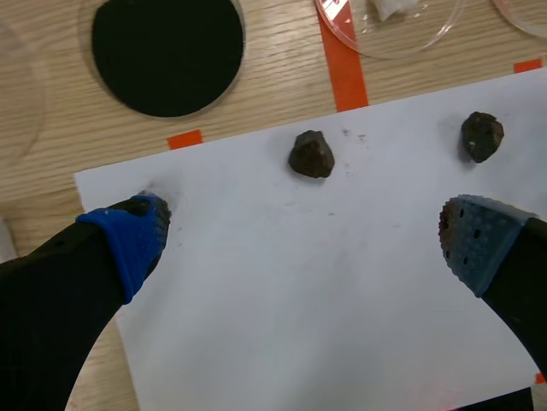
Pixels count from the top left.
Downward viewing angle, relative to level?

about 84°

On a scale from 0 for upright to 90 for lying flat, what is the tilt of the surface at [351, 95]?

about 90°

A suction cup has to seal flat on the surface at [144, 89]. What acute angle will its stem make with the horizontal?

about 87°

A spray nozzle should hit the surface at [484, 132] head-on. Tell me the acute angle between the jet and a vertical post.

about 59°

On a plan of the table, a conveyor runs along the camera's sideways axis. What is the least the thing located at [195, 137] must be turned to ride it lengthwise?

about 13°

